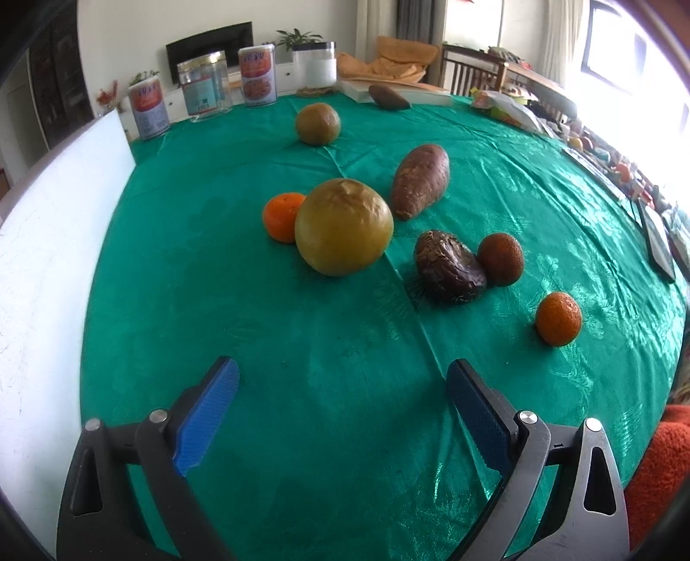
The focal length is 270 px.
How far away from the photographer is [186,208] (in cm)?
19.4

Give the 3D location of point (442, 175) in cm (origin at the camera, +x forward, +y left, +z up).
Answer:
(17.1, -7.2, 7.9)

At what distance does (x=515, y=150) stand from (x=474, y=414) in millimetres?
394

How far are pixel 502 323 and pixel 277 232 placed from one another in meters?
0.142

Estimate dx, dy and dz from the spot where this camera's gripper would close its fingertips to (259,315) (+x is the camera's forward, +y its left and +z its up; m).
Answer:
(0.003, 0.042, 0.019)

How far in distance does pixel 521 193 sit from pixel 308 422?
280 millimetres

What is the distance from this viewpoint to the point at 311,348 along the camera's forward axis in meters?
0.123

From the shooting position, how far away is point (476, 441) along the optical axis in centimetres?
7.7

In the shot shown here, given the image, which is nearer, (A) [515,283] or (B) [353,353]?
(B) [353,353]

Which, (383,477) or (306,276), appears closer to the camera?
(383,477)

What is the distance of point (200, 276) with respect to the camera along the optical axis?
0.149 metres

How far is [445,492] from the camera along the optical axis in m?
0.080

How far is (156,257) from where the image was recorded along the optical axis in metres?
0.160

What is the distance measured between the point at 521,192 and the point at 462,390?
9.26 inches

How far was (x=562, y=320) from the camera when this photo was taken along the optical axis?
4.23 inches

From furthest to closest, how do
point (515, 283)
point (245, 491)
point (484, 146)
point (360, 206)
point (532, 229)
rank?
point (484, 146), point (532, 229), point (515, 283), point (360, 206), point (245, 491)

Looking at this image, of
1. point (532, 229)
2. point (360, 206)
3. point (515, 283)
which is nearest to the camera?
point (360, 206)

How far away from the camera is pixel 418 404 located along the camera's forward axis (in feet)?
0.347

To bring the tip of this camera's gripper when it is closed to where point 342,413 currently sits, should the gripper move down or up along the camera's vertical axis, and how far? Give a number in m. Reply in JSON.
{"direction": "down", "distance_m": 0.019}

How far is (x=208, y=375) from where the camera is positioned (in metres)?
0.091

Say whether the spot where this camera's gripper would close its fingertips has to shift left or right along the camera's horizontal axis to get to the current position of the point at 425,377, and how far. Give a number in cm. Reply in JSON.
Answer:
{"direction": "right", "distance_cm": 3.9}

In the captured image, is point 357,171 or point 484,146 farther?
point 484,146

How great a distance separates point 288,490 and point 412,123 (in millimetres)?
412

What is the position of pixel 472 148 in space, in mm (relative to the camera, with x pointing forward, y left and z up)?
(279, -167, 176)

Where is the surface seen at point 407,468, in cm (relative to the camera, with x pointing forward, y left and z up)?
(8.9, -2.7, -7.5)

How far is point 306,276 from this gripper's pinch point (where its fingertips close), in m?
0.048

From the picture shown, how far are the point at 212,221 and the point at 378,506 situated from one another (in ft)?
0.673
